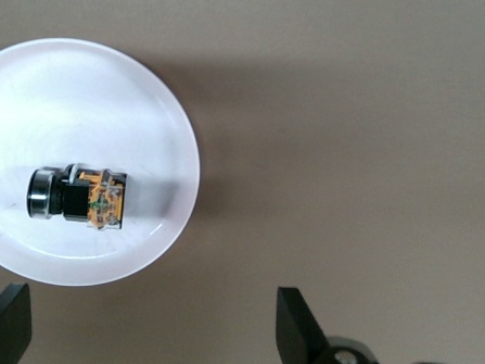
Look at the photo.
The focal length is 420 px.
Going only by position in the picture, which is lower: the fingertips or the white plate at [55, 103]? the fingertips
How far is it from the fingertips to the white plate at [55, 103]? roughly 180 mm
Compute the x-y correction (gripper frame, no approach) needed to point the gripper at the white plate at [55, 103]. left by 80 mm, then up by 72 mm
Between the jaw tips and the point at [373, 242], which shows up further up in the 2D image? the point at [373, 242]
